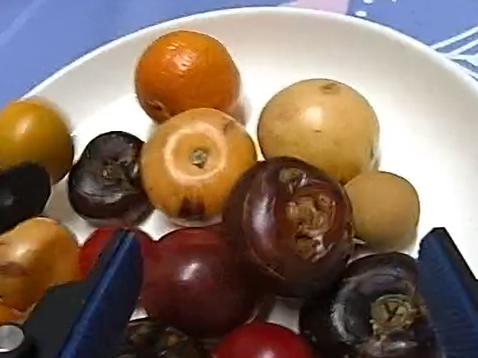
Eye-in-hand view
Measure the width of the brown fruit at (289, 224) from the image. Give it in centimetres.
3.7 cm
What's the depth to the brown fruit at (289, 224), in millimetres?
145 mm
